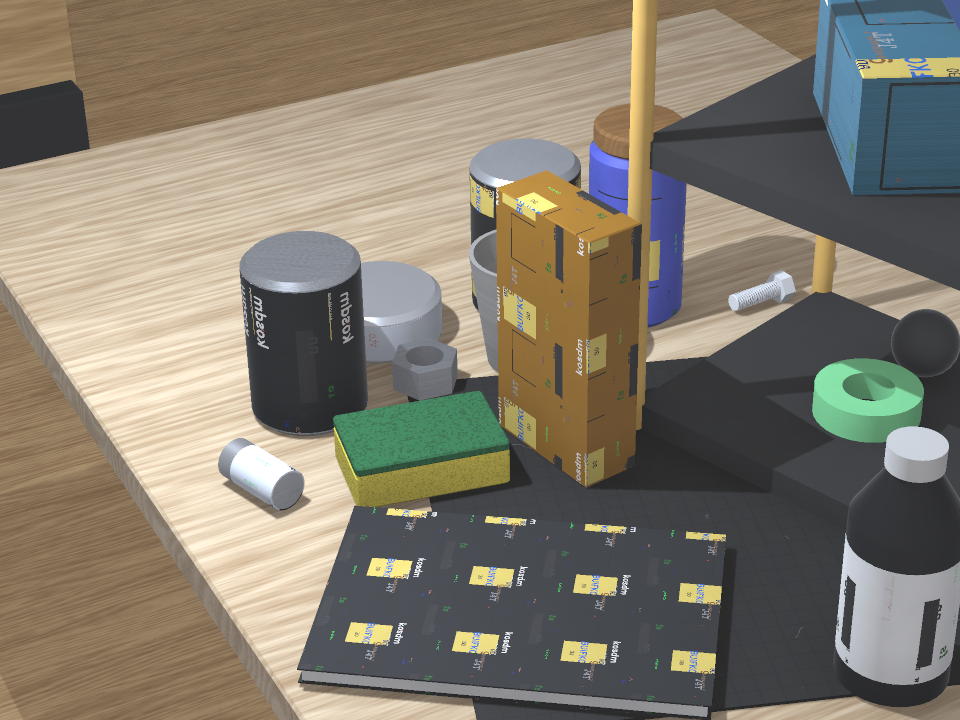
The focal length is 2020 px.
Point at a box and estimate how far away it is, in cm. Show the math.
Location: (568, 325)
Edges: (569, 182), (569, 474)
Size in pixels = 474 - 182 = 292 px
Physical size ≈ 17.7 cm
Depth = focal length · physical size / size in pixels = 2020 · 17.7 / 292 = 122.4 cm
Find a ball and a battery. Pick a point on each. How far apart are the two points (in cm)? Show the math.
Ball: at (925, 342), depth ≈ 124.8 cm
Battery: at (261, 474), depth ≈ 118.8 cm
Difference across the image ≈ 41.1 cm
Depth difference = 124.8 - 118.8 = 6.0 cm
Total distance = √(difference across the image² + depth difference²) = √(41.1² + 6.0²) = 41.5 cm
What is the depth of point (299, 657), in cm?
108.2
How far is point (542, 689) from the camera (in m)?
1.039
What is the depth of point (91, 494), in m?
2.367
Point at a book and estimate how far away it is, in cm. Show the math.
Location: (521, 612)
Edges: (323, 593), (718, 627)
Size in pixels = √((718 - 323)² + (627 - 593)²) = 396 px
Physical size ≈ 21.5 cm
Depth = focal length · physical size / size in pixels = 2020 · 21.5 / 396 = 109.7 cm
